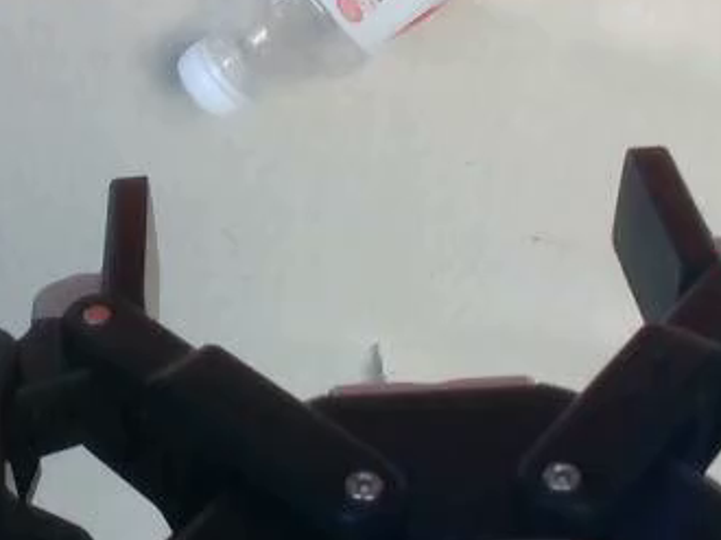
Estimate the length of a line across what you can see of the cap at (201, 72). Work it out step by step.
Physical size ≈ 3.1 cm
Edges: (186, 48), (228, 112)
Size in pixels = √((228 − 186)² + (112 − 48)²) = 77 px
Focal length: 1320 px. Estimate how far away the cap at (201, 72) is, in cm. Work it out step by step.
Distance from the camera = focal length × physical size ÷ size in pixels = 1320 × 3.1 ÷ 77 = 53.1 cm
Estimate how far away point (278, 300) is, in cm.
68.3
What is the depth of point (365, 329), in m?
0.697
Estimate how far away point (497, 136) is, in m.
0.620
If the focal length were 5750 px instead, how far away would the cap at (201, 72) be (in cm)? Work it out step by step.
Distance from the camera = focal length × physical size ÷ size in pixels = 5750 × 3.1 ÷ 77 = 231.5 cm
